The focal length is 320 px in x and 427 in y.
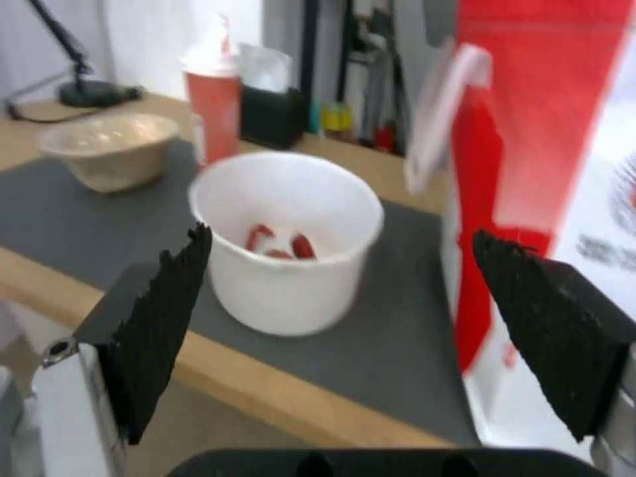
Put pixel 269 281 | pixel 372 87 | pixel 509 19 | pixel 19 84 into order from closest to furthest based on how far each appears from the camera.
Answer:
pixel 509 19 → pixel 269 281 → pixel 19 84 → pixel 372 87

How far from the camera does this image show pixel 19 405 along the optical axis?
2.66 inches

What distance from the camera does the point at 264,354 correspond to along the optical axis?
348 mm

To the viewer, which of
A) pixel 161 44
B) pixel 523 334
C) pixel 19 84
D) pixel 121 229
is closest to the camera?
pixel 523 334

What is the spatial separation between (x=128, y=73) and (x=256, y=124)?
56.8 centimetres

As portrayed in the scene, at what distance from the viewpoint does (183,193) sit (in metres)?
0.589

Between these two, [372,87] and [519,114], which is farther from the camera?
[372,87]

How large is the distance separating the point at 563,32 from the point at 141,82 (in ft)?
3.788

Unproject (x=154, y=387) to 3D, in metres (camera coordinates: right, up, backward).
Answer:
(-0.045, -0.031, -0.088)

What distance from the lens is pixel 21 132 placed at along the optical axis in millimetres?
692

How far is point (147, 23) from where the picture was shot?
3.175ft

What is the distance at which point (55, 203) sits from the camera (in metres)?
0.520

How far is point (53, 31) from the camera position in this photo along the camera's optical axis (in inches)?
32.89

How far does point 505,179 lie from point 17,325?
1716mm

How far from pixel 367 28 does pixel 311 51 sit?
4.453 ft

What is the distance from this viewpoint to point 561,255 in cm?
21.4

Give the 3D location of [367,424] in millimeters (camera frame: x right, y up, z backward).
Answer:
(45, -129, -296)

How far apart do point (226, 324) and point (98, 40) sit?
1.011 m

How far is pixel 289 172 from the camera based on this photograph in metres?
0.505

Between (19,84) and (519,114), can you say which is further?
(19,84)

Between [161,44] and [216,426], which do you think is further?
[216,426]

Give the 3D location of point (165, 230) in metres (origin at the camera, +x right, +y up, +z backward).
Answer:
(-0.240, 0.009, -0.502)

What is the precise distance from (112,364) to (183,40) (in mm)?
1055
